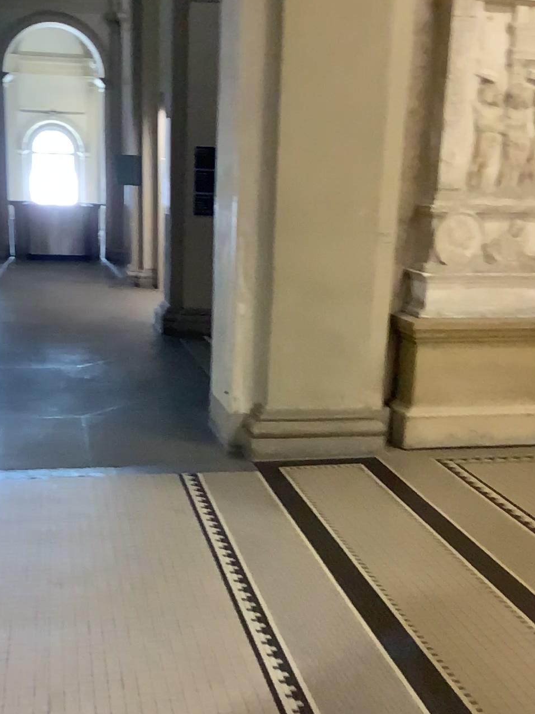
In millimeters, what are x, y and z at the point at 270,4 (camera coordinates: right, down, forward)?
(11, -1801, 4687)

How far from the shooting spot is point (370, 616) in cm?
319

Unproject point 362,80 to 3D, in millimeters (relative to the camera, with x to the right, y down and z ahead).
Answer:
(483, -1414, 4682)

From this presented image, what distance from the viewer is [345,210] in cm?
483

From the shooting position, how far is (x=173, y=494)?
4.31 meters

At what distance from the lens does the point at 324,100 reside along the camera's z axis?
4.70 metres

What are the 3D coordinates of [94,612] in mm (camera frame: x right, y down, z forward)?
(-617, 910, 3105)

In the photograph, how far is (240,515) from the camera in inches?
162

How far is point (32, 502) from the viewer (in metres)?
4.11

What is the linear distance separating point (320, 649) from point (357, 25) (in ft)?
10.3

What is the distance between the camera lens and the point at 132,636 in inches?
116

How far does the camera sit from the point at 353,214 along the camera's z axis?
4.84 m

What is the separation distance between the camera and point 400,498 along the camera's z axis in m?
4.42
